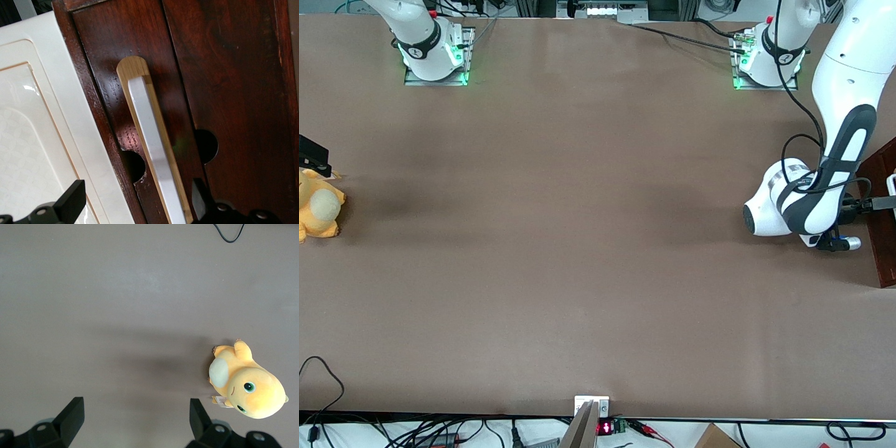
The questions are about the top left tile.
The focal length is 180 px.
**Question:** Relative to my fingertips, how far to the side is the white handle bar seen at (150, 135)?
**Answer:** right: 1.1 cm

